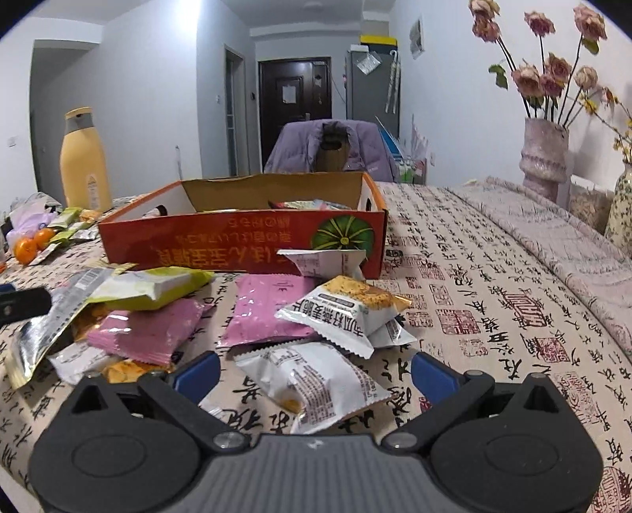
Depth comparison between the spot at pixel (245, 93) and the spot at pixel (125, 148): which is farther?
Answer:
Probably the spot at pixel (245, 93).
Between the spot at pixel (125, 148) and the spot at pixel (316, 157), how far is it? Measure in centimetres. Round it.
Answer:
About 258 cm apart.
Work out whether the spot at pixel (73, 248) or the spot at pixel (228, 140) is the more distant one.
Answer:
The spot at pixel (228, 140) is further.
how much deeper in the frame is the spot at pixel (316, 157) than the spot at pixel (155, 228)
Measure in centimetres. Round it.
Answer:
Around 94 cm, I think.
